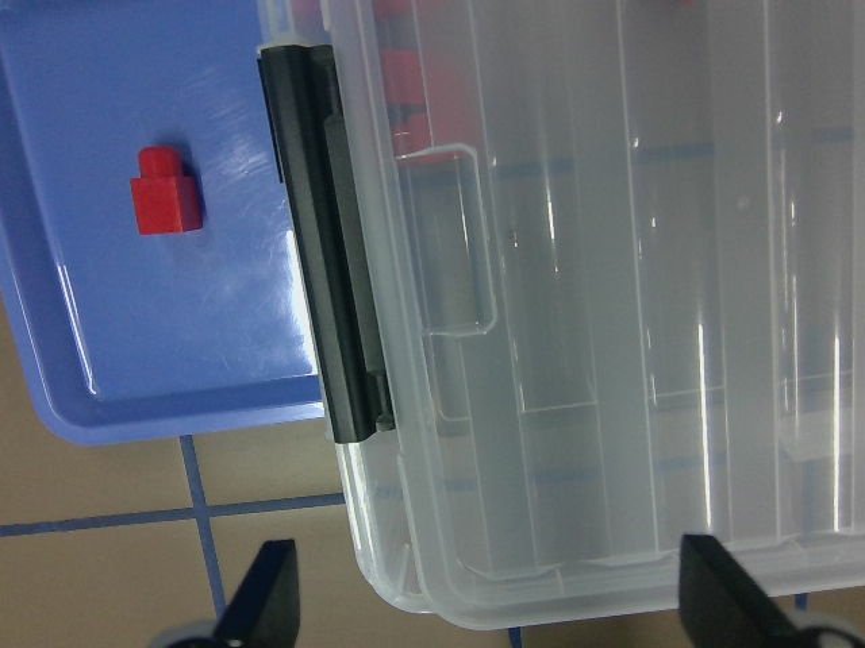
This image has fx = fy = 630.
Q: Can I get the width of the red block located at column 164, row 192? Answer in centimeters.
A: 3.9 centimeters
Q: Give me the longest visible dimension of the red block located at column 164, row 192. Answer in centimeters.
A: 5.7 centimeters
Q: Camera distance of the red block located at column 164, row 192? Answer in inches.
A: 16.1 inches
